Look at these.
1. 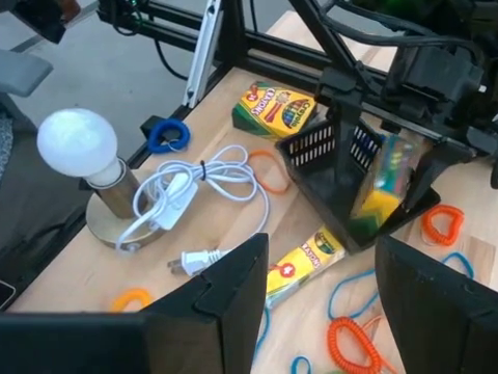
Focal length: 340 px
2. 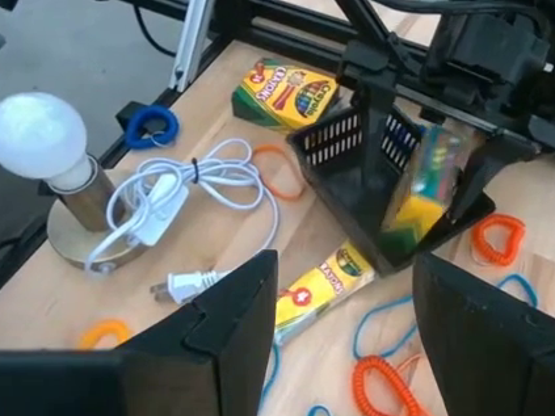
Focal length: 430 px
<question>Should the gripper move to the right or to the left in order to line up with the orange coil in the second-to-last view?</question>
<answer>Right</answer>
